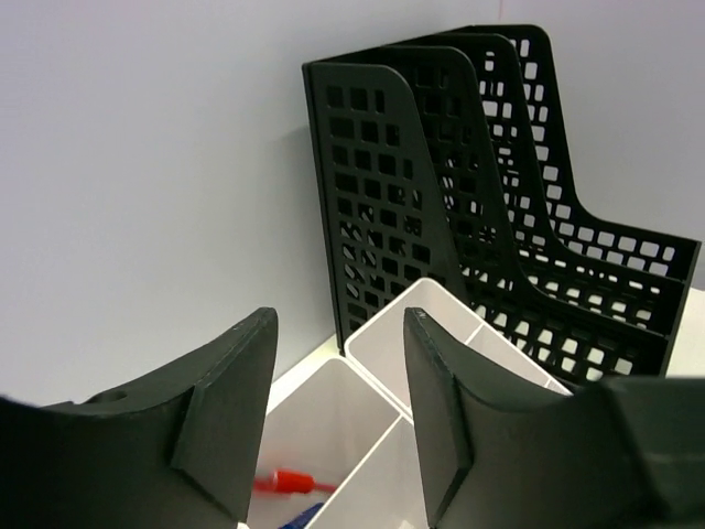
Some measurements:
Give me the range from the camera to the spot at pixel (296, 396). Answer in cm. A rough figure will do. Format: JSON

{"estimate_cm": 23}

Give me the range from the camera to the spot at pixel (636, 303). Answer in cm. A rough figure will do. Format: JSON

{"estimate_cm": 43}

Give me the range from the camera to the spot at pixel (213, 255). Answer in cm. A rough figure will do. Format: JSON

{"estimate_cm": 31}

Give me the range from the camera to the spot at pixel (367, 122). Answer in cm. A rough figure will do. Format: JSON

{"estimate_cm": 28}

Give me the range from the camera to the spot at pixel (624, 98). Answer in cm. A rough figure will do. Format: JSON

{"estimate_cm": 48}

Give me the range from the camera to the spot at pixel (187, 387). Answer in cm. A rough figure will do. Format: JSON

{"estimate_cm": 8}

